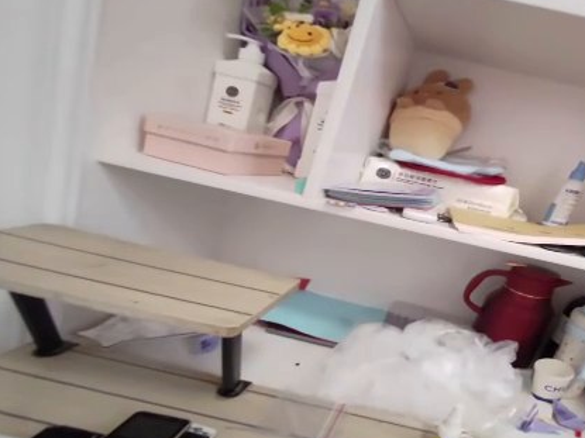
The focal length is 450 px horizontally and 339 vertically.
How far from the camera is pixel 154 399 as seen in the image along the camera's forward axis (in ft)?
1.983

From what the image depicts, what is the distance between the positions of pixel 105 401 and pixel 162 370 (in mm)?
110

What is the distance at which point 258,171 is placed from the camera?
0.726 m

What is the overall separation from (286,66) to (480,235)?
0.498 metres

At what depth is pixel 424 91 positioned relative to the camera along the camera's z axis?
743 mm

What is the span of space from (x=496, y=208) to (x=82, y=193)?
23.27 inches

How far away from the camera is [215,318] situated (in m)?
0.440

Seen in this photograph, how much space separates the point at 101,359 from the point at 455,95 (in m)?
0.744

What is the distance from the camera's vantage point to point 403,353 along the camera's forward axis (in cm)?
68.6

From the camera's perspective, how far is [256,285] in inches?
20.90

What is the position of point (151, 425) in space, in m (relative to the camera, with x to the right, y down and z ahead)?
(-0.147, 0.302, 0.542)

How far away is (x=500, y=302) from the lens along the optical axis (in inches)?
30.15

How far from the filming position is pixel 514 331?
722 mm

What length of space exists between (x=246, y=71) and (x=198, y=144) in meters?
0.210

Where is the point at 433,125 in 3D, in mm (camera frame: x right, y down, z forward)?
(229, -208, 719)

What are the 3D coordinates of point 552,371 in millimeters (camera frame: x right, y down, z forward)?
(434, 351, 664)

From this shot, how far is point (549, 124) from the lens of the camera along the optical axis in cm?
75.3
